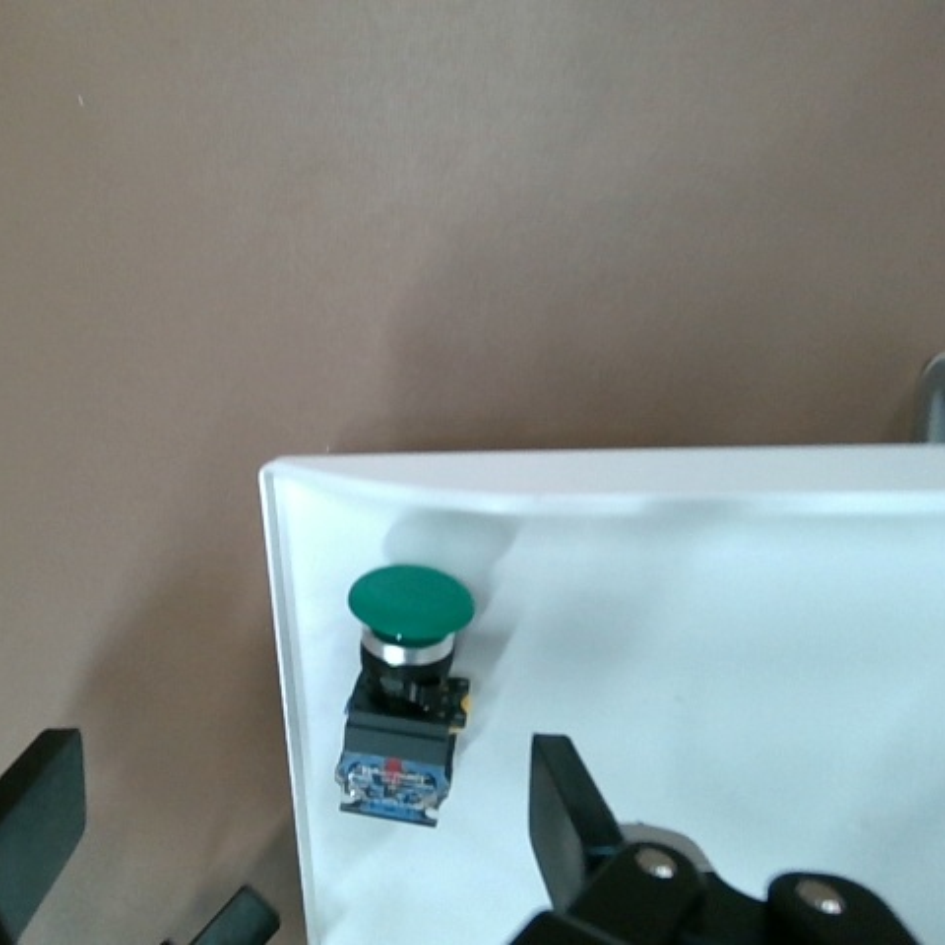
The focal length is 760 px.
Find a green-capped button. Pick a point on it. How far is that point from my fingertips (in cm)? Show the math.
Where the fingertips would meet: at (313, 752), depth ≈ 16.4 cm
Green-capped button: at (412, 605), depth ≈ 23.9 cm
Ahead = object depth - fingertip depth = 23.9 - 16.4 = 7.5 cm
Right of the fingertips ≈ 2.6 cm
Down from the fingertips ≈ -1.9 cm
Straight-line distance = √(ahead² + right² + down²) = √(7.5² + 2.6² + (-1.9)²) = 8.2 cm
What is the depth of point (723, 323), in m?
0.280
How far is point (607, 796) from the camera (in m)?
0.289
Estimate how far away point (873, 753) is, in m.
0.265
